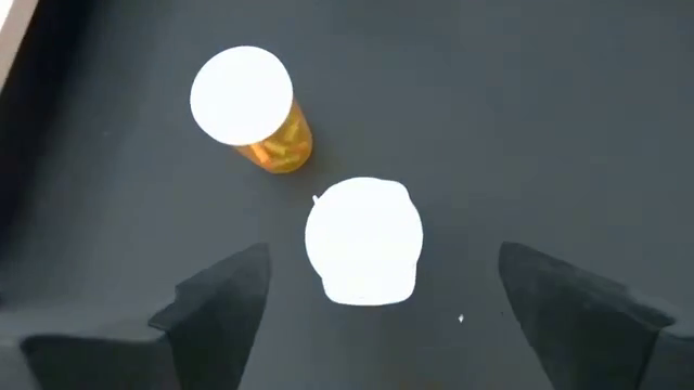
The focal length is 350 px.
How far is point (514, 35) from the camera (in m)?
0.224
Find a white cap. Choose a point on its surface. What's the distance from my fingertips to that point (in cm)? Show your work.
Where the fingertips would meet: pixel (382, 260), depth ~ 11.0 cm
White cap: pixel (242, 93), depth ~ 15.8 cm
Forward = object depth - fingertip depth = 15.8 - 11.0 = 4.8 cm
Right of the fingertips ~ -5.9 cm
Down from the fingertips ~ -6.6 cm
Total distance = sqrt(forward**2 + right**2 + down**2) = sqrt(4.8**2 + (-5.9)**2 + (-6.6)**2) = 10.1 cm
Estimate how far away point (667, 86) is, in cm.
20.9
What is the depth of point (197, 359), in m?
0.068
